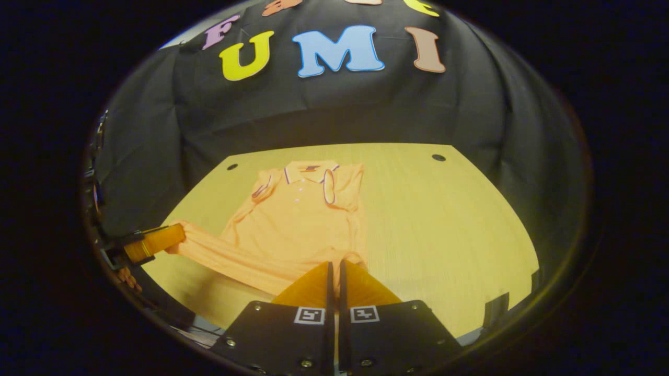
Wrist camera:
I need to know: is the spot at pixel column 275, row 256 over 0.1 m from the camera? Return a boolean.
True
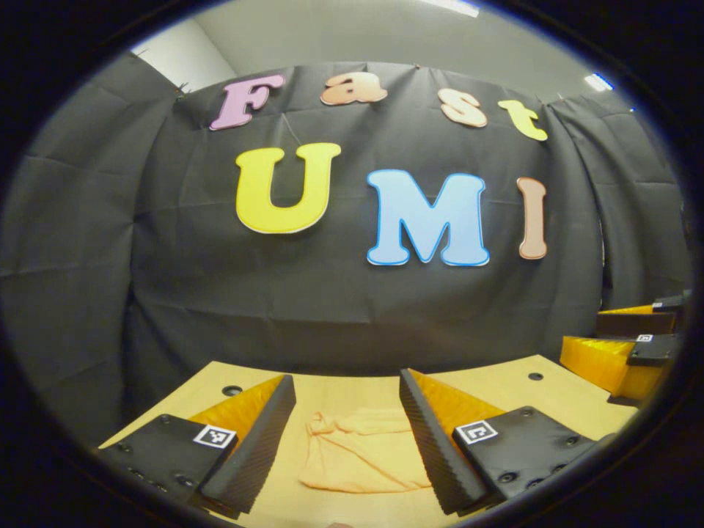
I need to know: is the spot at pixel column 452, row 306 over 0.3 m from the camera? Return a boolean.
True
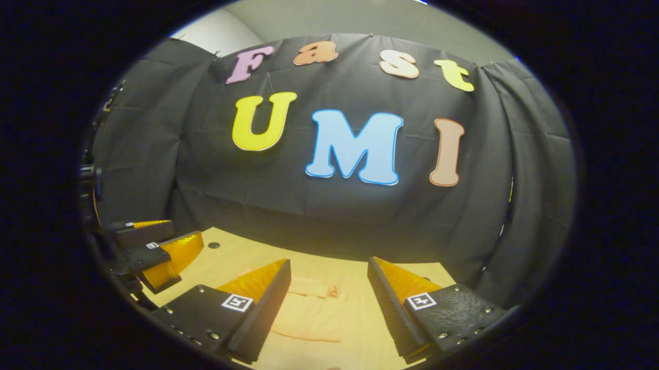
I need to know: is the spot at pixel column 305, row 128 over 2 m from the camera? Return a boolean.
False
